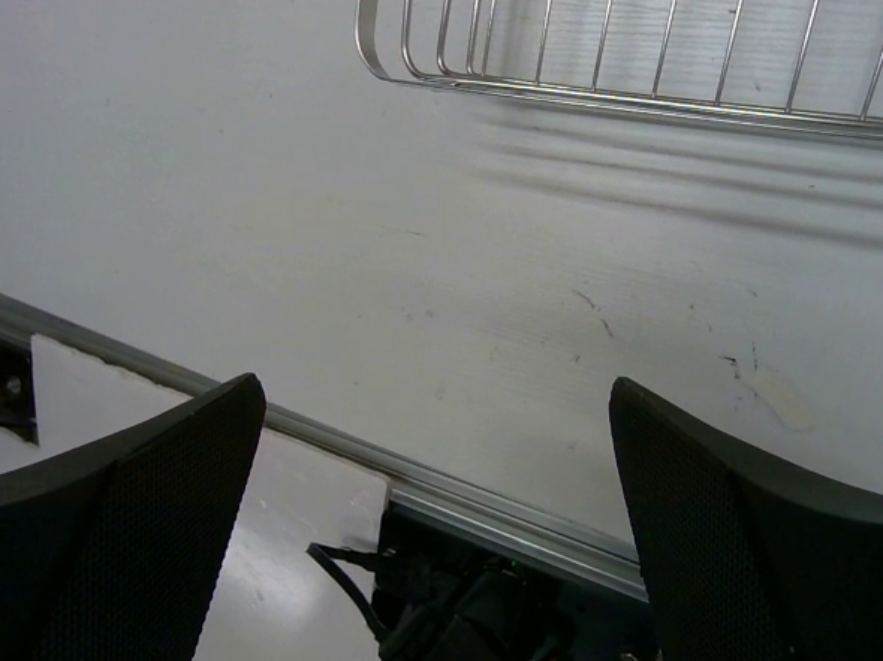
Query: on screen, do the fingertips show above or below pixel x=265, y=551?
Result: above
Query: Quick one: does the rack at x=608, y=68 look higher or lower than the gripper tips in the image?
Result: higher
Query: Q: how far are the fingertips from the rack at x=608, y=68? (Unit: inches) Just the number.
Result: 9.4
